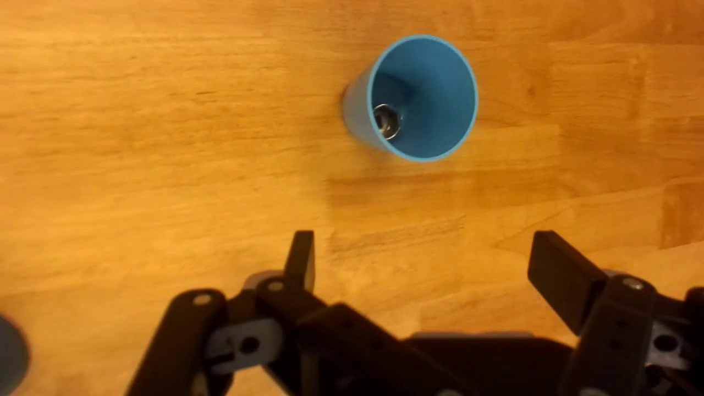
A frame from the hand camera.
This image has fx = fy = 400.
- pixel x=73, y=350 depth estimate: 28.4 cm
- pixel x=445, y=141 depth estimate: 27.4 cm
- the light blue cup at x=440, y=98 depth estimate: 28.9 cm
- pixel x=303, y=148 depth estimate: 31.6 cm
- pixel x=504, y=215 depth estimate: 39.2 cm
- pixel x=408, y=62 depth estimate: 28.2 cm
